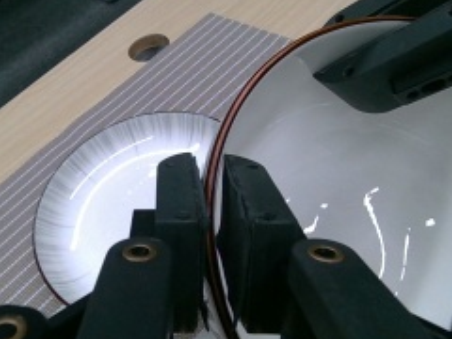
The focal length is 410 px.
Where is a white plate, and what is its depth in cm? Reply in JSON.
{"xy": [102, 183], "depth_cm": 35.5}
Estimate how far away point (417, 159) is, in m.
0.138
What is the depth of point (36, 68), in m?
1.671
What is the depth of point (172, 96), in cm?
41.4
